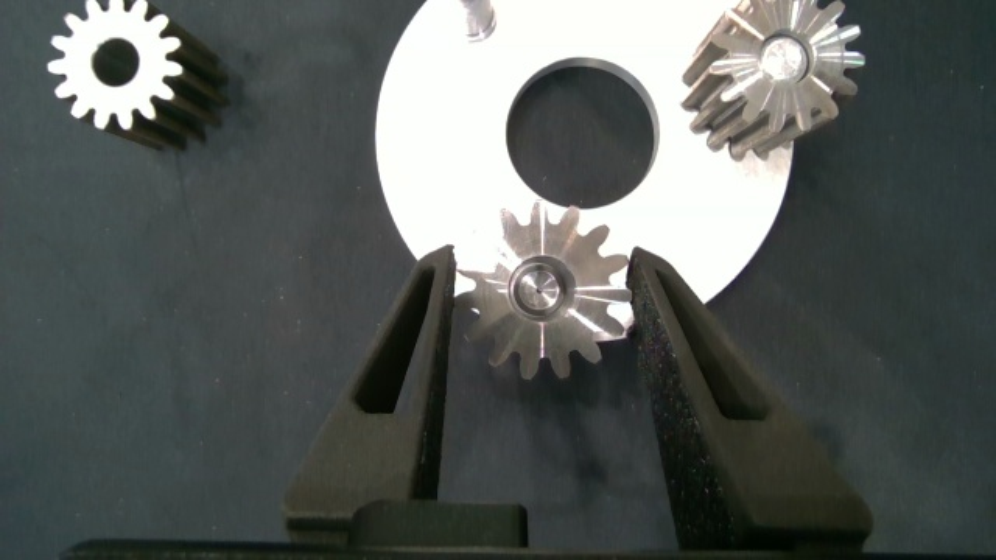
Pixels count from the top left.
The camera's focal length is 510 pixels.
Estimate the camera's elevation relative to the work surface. It's 177 millimetres up.
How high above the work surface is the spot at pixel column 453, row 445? Its height is 0 millimetres.
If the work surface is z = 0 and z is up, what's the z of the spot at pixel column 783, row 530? Its height is 112 millimetres.
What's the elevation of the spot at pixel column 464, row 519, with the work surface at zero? It's 116 millimetres up.
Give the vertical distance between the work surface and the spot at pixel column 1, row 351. Its height is 0 millimetres.
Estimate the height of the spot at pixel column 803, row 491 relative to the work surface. It's 108 millimetres up.
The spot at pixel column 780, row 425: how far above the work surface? Its height is 99 millimetres.
